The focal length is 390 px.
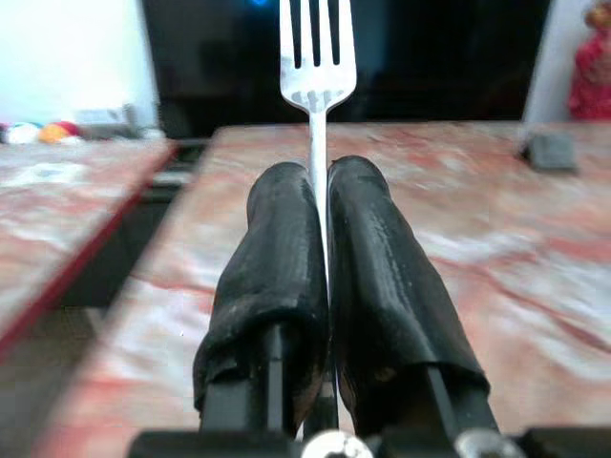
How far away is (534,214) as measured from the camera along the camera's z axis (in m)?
0.493

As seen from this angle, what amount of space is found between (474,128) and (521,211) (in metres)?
0.500

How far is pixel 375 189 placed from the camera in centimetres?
8.2

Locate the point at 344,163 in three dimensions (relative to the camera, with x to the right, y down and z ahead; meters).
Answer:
(0.010, -0.015, 0.095)

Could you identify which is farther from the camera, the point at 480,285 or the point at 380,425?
the point at 480,285

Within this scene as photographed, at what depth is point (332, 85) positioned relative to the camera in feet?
0.379

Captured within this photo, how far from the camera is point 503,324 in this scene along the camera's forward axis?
302 mm

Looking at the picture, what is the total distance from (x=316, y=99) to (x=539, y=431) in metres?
0.094

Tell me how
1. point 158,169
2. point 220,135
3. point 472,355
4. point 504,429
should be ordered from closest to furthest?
point 472,355 → point 504,429 → point 158,169 → point 220,135

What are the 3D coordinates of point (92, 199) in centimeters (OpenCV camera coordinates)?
(-29.0, -3.5, 52.1)

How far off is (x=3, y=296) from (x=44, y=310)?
3.7cm

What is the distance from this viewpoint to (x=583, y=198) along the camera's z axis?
544 mm

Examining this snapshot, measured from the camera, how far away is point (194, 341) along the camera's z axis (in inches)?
10.96

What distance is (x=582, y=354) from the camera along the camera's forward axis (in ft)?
0.908

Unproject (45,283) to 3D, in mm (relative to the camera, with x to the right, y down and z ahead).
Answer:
(-240, 54, 353)

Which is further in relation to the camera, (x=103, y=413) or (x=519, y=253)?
(x=519, y=253)

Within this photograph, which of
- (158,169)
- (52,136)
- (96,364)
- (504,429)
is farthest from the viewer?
(52,136)

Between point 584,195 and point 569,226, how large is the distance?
139 mm

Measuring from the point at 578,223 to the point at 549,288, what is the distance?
0.180 meters

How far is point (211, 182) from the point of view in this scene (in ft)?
1.836

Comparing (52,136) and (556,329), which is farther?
(52,136)

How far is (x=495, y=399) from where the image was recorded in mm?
240

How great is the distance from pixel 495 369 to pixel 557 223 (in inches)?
11.57
